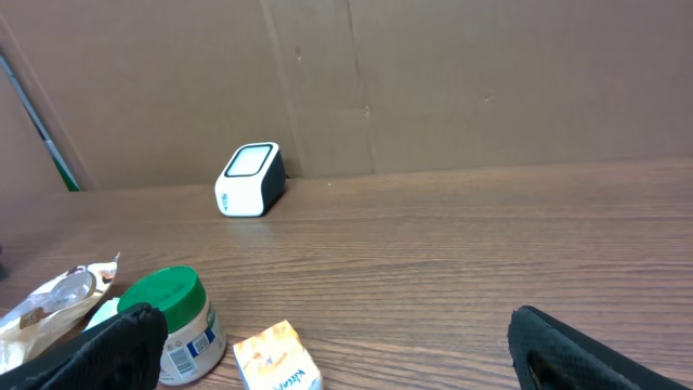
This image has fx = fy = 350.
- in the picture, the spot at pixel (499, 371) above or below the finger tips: below
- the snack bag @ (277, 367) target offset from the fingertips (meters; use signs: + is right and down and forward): [-0.052, +0.166, +0.120]
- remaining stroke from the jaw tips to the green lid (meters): 0.164
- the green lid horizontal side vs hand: left
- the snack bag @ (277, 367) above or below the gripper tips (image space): below
